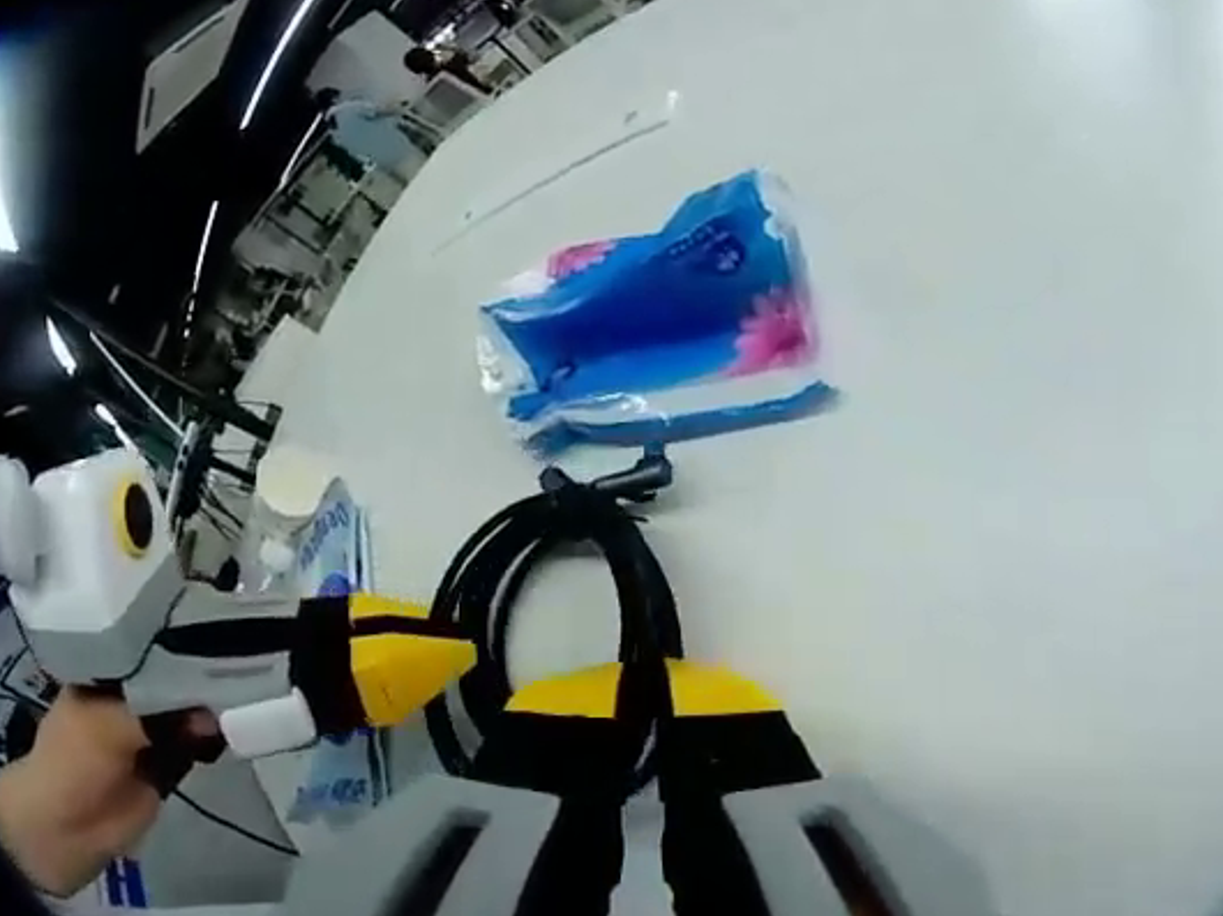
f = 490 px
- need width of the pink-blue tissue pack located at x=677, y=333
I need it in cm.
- Something like 7.4 centimeters.
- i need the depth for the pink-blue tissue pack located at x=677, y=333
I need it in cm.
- That's 17.4 centimeters.
